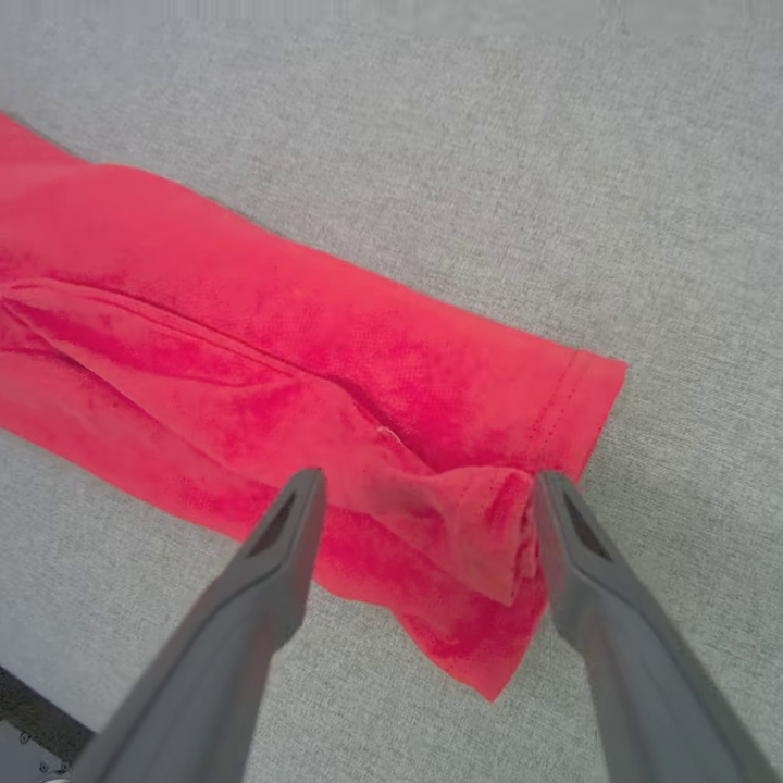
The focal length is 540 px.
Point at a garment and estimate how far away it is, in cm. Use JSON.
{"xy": [28, 284], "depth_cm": 21.2}
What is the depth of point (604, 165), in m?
0.213
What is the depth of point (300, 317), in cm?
19.4
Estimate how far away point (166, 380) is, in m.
0.199
